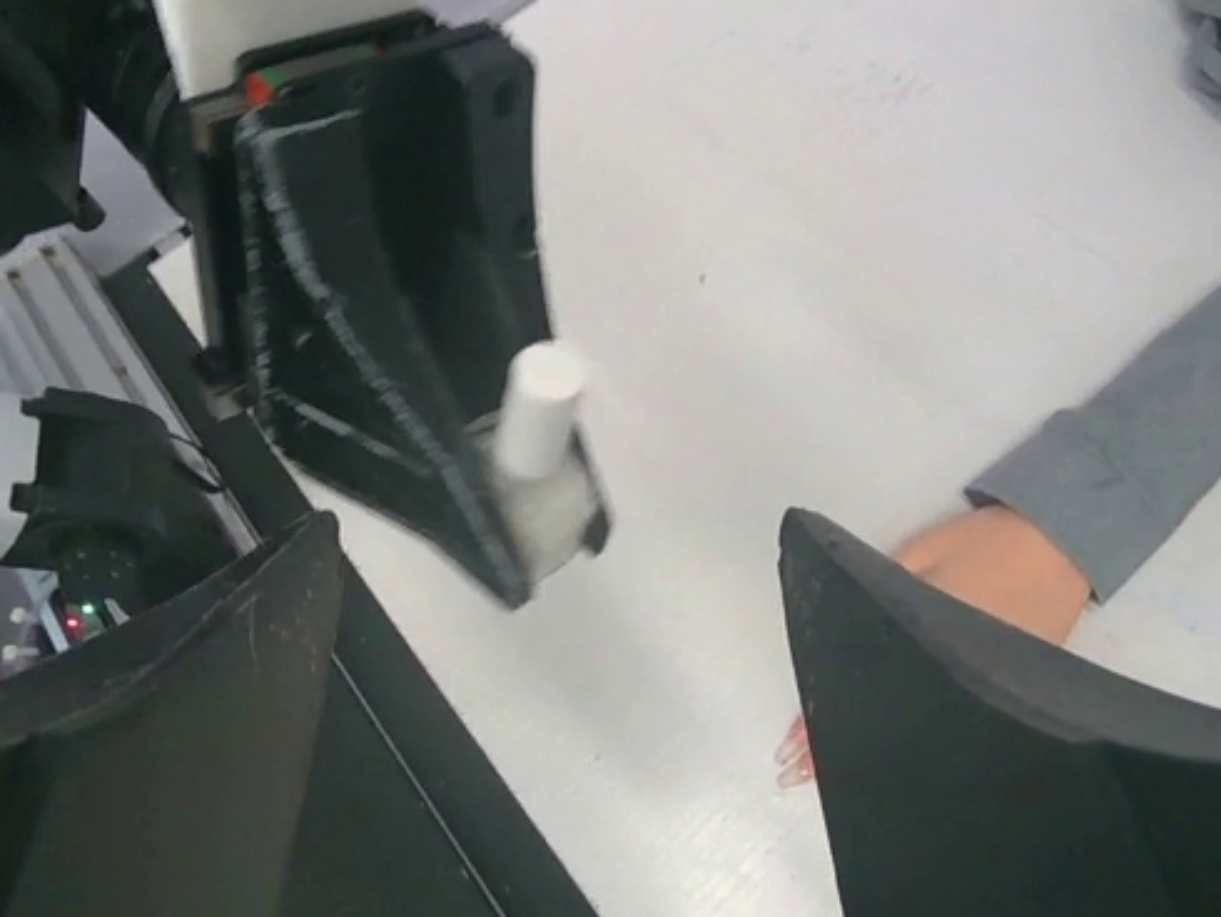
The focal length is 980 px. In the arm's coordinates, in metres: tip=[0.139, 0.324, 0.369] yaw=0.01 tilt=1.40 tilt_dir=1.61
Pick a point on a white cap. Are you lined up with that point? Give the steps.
White cap: at (546, 382)
Where the gripper would land if lowered straight down: (696, 827)
Offset right in the image ≈ -0.010 m
Offset up in the image ≈ 0.049 m
Image right, in the arm's axes = (cos(yaw), sin(yaw)) = (cos(0.01), sin(0.01)) = (1.000, 0.010)
Image up, in the arm's axes = (-sin(yaw), cos(yaw)) = (-0.010, 1.000)
Move = offset right × image right + offset up × image up = -0.010 × (1.000, 0.010) + 0.049 × (-0.010, 1.000) = (-0.010, 0.049) m
Goal = tip + move = (0.139, 0.324) + (-0.010, 0.049) = (0.129, 0.373) m
Length of the move = √((-0.010)² + 0.049²) = 0.050 m
Lined up (within 0.02 m)? 0.050 ≥ 0.02, so no
